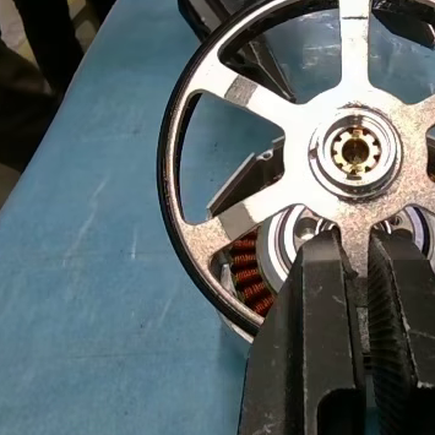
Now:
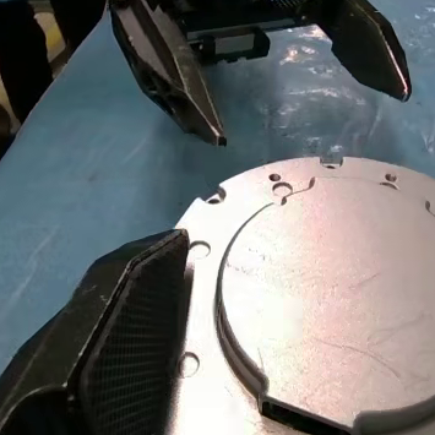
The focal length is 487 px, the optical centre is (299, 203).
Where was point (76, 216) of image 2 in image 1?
[125, 164]
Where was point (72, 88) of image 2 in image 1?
[110, 50]
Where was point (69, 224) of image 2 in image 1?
[120, 171]
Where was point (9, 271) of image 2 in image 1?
[75, 210]
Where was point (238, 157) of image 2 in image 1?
hidden
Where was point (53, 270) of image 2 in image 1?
[111, 209]
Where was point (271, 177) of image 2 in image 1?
moved
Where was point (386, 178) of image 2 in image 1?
moved
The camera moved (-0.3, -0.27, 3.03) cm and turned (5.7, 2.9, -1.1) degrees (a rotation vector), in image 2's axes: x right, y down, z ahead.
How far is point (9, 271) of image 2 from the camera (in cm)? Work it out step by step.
Same point in image 1: (75, 210)
Lens distortion: too large to triangulate
Estimated depth ≈ 17.7 cm
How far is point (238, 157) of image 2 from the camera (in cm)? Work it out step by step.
Same point in image 1: hidden, so can't triangulate
Estimated depth ≈ 22.0 cm
